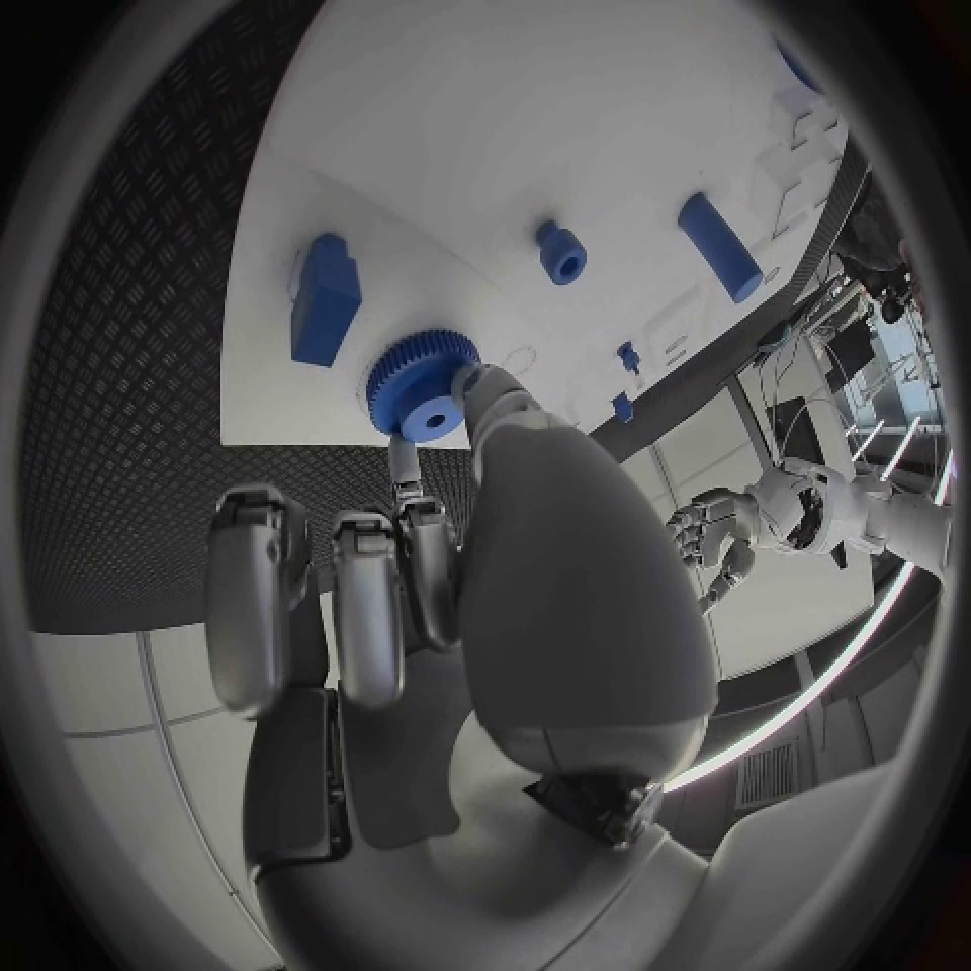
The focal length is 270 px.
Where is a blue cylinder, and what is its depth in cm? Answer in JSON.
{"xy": [561, 253], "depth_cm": 7.0}
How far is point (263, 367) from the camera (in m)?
0.084
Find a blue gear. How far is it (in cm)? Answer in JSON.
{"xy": [409, 393], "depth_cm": 11.6}
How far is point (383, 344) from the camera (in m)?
0.107
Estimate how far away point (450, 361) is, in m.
0.114
